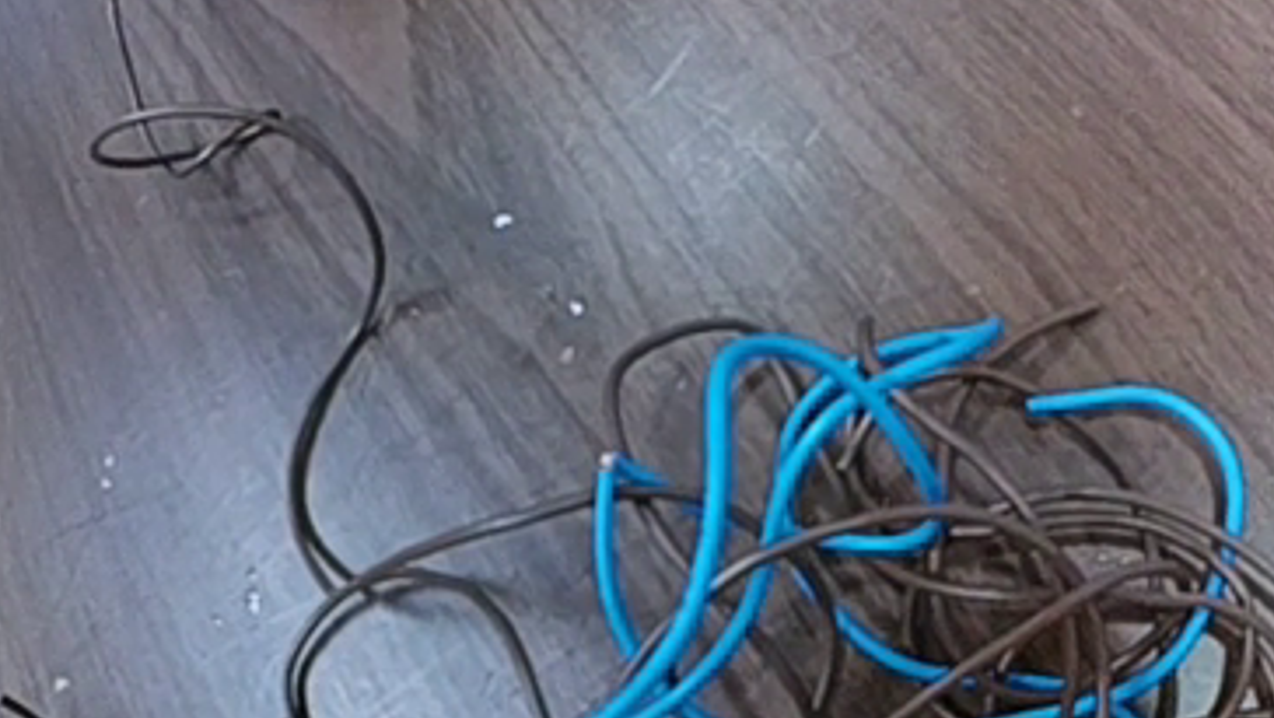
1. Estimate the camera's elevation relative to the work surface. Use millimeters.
The camera is at 154 mm.
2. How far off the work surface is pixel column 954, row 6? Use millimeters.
It's 0 mm up.
